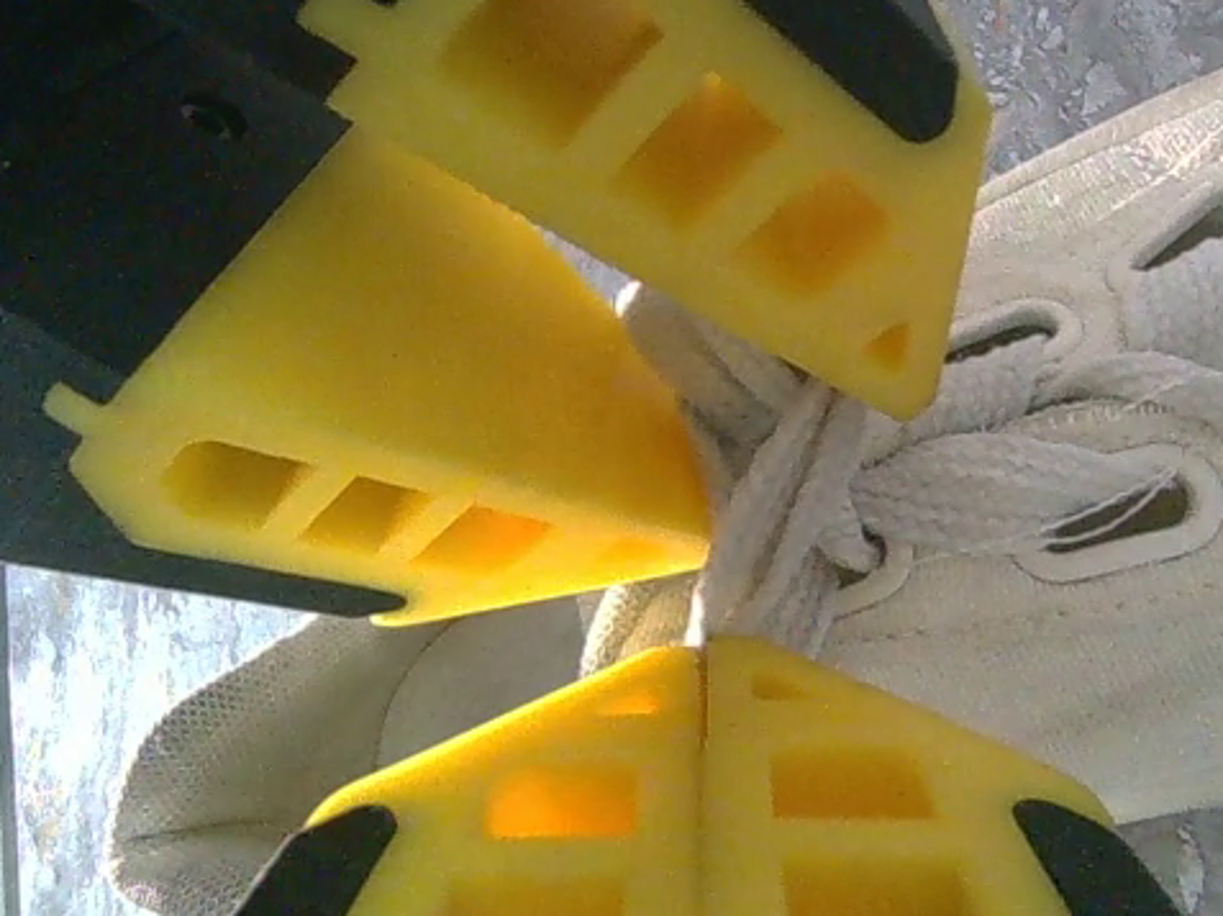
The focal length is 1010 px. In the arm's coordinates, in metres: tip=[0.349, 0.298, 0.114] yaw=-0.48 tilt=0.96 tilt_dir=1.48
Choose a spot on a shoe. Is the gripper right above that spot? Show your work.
Shoe: at (1180, 545)
Going straight down, the gripper lands at: (971, 720)
Gap right in the image ≈ 0.042 m
Gap up in the image ≈ 0.015 m
Image right, in the arm's axes = (cos(yaw), sin(yaw)) = (cos(-0.48), sin(-0.48)) = (0.887, -0.462)
Image up, in the arm's axes = (-sin(yaw), cos(yaw)) = (0.462, 0.887)
Move = gap right · image right + gap up · image up = 0.042 · (0.887, -0.462) + 0.015 · (0.462, 0.887) = (0.044, -0.006) m
New position = tip + move = (0.349, 0.298) + (0.044, -0.006) = (0.393, 0.292) m
Length of the move = √(0.044² + (-0.006)²) = 0.044 m
Lined up (within 0.02 m)? 0.044 ≥ 0.02, so no
